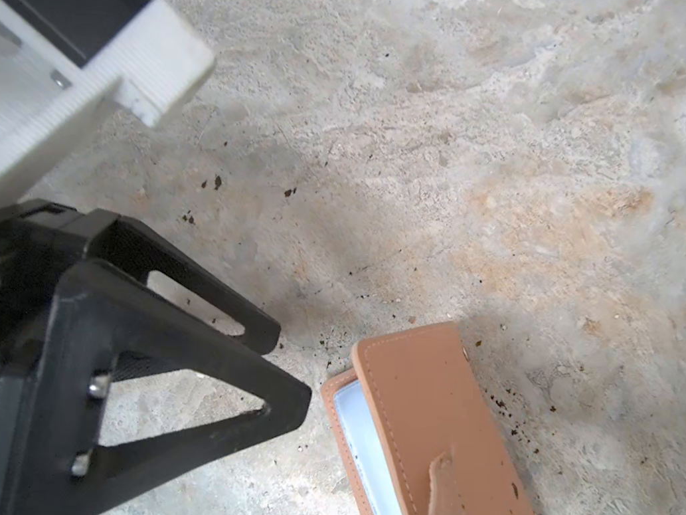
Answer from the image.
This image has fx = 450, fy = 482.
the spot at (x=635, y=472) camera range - 17.3 centimetres
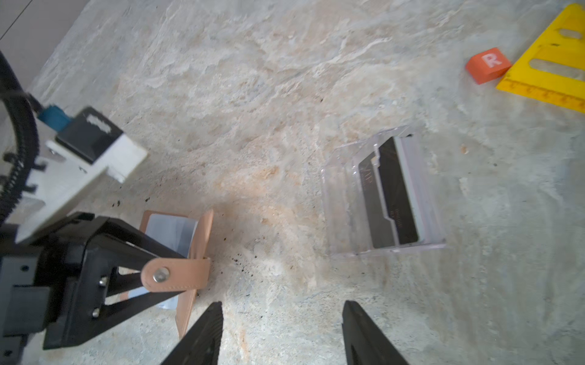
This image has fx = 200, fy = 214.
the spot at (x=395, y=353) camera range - 6.4 centimetres
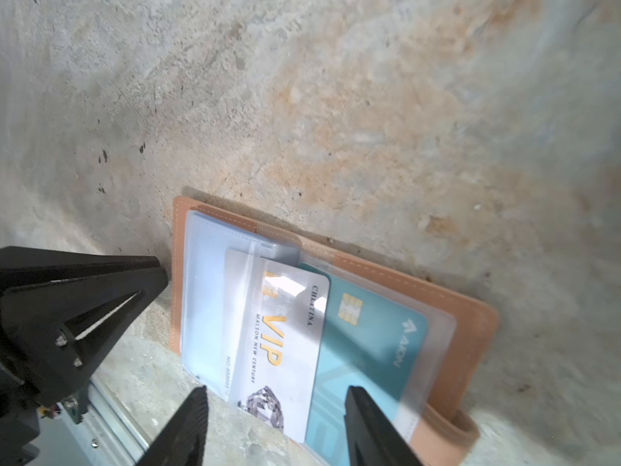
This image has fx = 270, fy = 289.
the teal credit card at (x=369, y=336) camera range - 11.3 centimetres
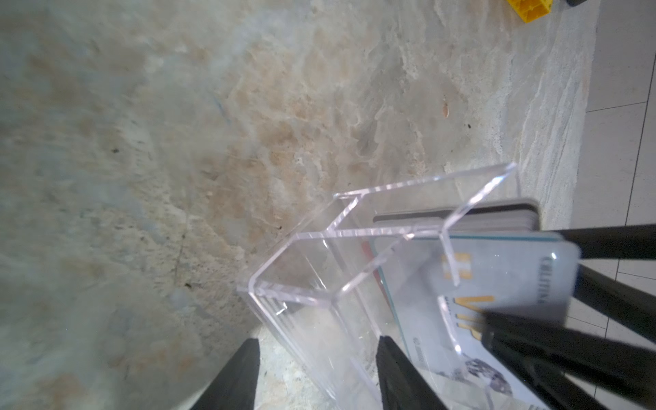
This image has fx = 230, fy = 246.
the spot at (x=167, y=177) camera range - 7.4 centimetres
